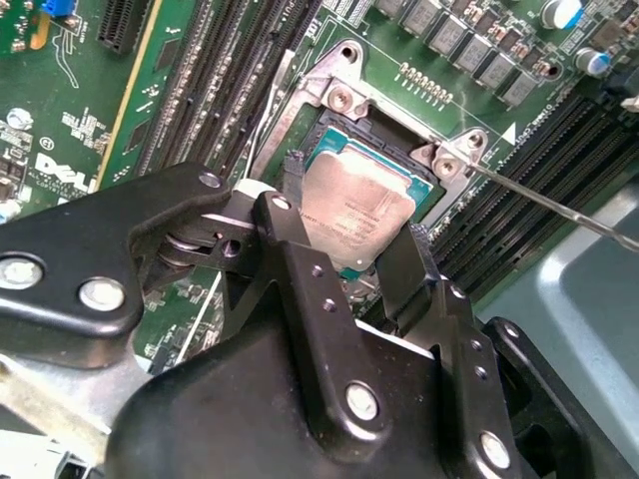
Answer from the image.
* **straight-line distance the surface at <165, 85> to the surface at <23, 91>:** 5.6 centimetres.
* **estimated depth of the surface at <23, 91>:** 14.2 centimetres.
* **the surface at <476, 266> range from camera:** 17.6 centimetres.
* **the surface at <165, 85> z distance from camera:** 13.3 centimetres.
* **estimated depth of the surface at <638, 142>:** 14.2 centimetres.
